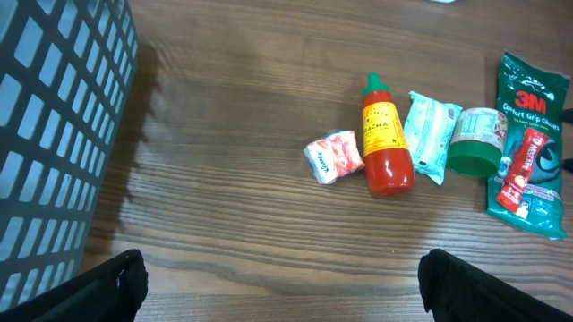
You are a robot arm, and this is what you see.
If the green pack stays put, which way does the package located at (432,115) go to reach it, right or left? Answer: right
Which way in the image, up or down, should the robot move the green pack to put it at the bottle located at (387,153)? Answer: down
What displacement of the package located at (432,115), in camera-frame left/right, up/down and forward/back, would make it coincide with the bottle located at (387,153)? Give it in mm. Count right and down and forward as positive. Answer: -88, +57, -59
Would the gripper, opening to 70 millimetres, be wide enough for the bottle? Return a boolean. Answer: True
